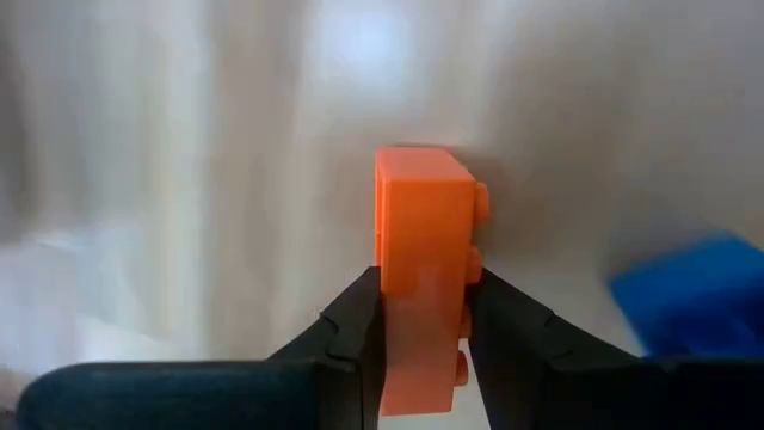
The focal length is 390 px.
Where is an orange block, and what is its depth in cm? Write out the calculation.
Pixel: (420, 256)
Edges: (381, 281), (475, 281)
Size in the image = 475 - 381 = 94 px
True size ≈ 2.2 cm
Distance from the camera = focal length × true size / size in the image = 390 × 2.2 / 94 = 9.1 cm
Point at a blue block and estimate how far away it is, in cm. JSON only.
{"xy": [698, 277], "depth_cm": 9.2}
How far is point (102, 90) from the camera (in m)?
0.124
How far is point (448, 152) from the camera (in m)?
0.105
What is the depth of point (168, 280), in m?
0.148
